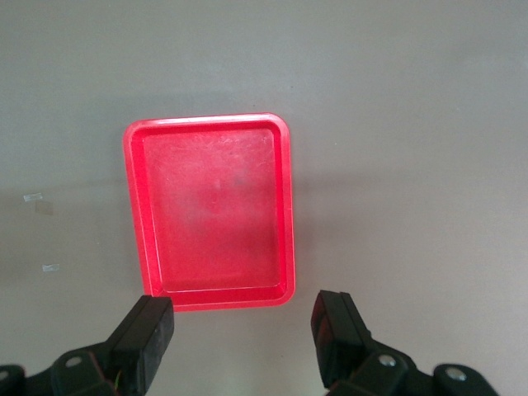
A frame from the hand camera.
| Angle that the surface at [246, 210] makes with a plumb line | 90° |
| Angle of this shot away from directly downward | 12° |
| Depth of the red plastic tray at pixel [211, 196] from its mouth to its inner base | 2.8 cm |
